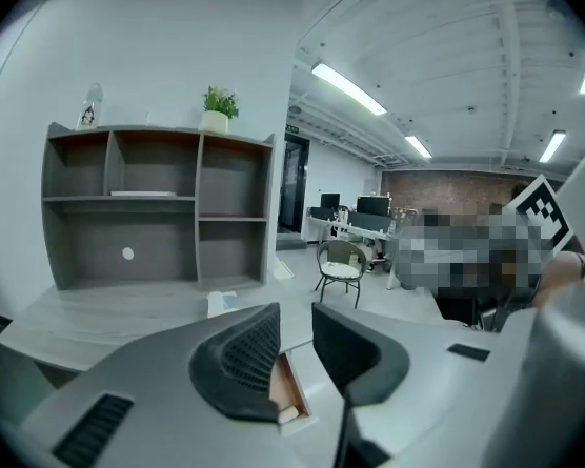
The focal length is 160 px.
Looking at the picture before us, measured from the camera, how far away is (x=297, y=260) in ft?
8.969

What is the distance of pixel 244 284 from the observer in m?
0.605

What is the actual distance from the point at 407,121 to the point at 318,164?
1.960 m

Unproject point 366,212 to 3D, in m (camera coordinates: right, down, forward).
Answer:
(1.117, -0.312, 2.241)

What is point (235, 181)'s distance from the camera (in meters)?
0.586

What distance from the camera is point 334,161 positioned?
3.445 m

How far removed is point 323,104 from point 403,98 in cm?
120.0

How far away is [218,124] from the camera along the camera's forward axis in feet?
1.355

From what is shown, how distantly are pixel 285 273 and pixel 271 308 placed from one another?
1.081 metres

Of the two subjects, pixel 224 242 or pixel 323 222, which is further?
pixel 323 222

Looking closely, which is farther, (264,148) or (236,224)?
(236,224)

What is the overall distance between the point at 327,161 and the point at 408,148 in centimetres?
192.7

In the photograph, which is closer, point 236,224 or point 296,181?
point 236,224

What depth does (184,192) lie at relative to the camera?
504 mm

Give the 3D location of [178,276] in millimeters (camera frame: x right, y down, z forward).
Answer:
(-460, 174, 553)

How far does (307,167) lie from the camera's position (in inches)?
126.36

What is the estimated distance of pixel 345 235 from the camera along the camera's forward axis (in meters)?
2.617
